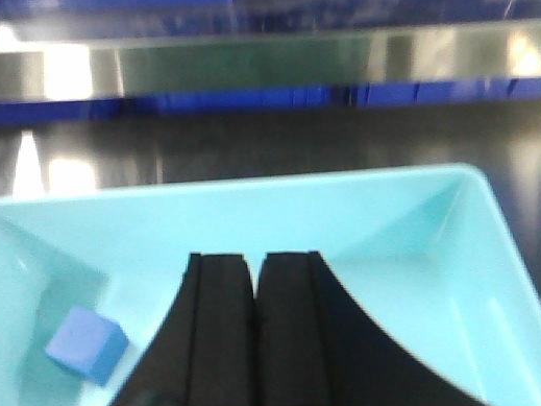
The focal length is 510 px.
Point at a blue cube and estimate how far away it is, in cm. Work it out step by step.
Position in the image: (90, 342)
Edge pixels: (59, 327), (118, 361)
Size in the image = sqrt((118 - 59)^2 + (361 - 327)^2) = 68 px
Actual size ≈ 4.5 cm
Depth = focal length * actual size / size in the image = 510 * 4.5 / 68 = 33.8 cm
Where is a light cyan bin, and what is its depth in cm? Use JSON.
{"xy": [416, 240], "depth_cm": 37.6}
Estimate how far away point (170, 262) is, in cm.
37.9
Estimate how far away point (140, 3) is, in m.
0.482
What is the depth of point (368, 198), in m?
0.338
